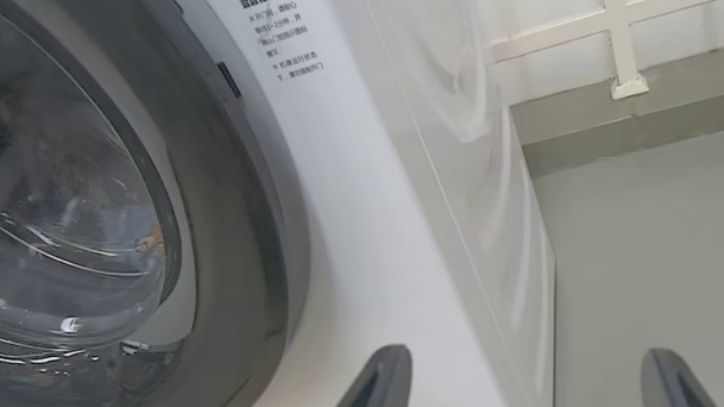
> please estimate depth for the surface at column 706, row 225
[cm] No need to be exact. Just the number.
75
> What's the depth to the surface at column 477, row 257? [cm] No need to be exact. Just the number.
45
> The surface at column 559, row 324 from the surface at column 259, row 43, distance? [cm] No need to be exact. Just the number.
53
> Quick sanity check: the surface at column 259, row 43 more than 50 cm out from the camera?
no
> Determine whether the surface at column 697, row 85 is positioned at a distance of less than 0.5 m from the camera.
no
